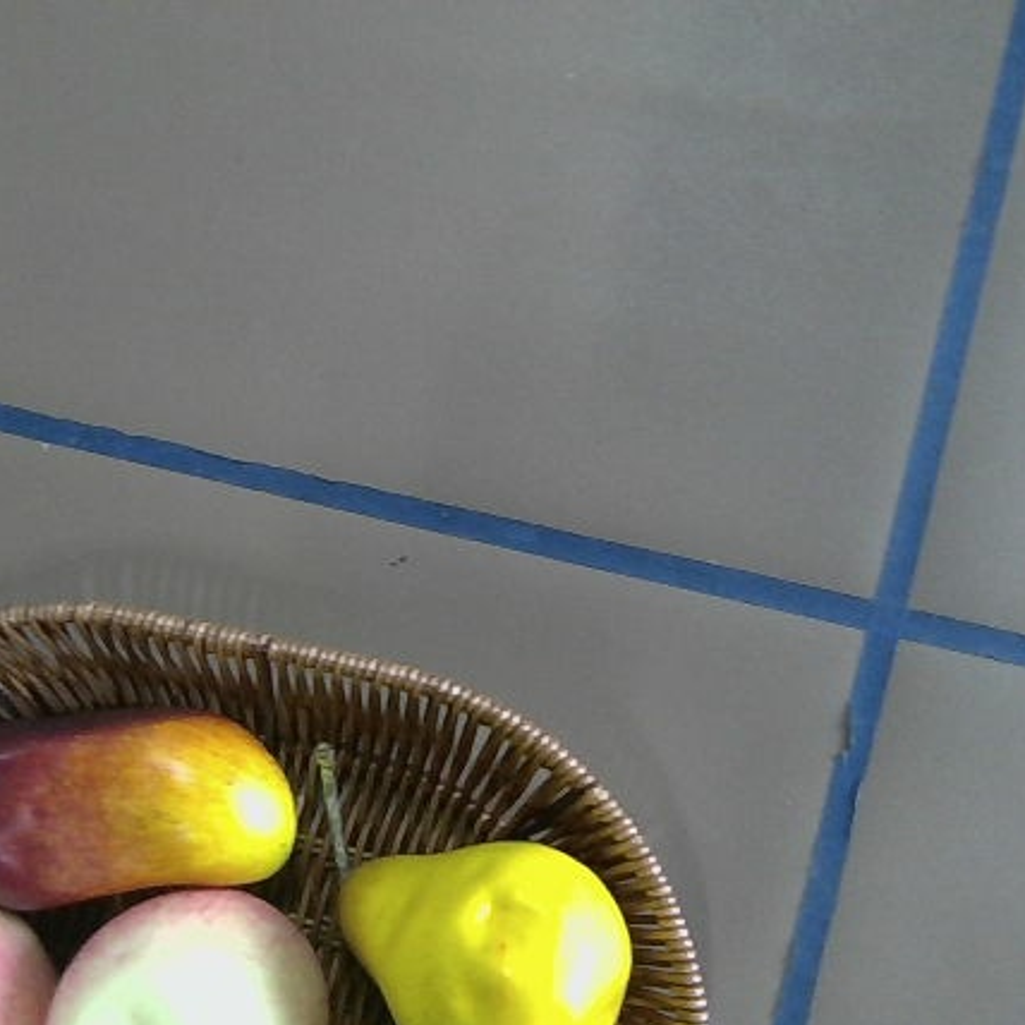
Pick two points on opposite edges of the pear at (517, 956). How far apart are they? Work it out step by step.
Real size ≈ 6.8 cm
Endpoints: (396, 1023), (617, 903)
Size in pixels = √((617 − 396)² + (1023 − 903)²) = 251 px
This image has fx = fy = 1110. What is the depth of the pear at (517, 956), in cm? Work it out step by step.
Depth = focal length × real size ÷ size in pixels = 1110 × 6.8 ÷ 251 = 30.1 cm
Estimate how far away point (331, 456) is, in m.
0.39
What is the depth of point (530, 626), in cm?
37.0
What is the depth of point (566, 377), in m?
0.38
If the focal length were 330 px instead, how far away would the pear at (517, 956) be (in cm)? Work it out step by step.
Depth = focal length × real size ÷ size in pixels = 330 × 6.8 ÷ 251 = 8.9 cm
